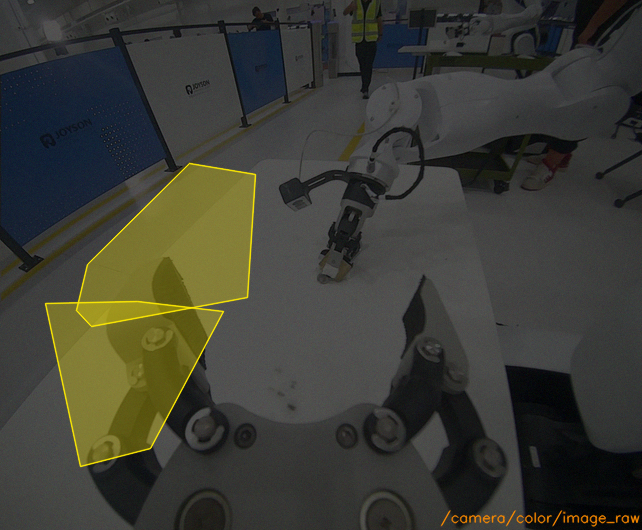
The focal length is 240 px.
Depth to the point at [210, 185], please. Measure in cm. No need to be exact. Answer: Somewhere near 210 centimeters.
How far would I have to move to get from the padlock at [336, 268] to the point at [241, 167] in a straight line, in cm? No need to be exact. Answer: That's roughly 226 centimeters.
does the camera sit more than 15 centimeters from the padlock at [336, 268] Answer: Yes.
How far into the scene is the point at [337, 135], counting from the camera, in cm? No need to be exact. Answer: 277 centimeters, roughly.
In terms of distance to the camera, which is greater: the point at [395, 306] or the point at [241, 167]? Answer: The point at [241, 167] sits farther back.
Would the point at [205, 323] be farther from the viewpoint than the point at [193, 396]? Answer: Yes.
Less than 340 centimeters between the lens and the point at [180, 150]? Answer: Yes.
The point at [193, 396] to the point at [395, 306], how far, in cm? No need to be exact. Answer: Roughly 33 centimeters in a straight line.
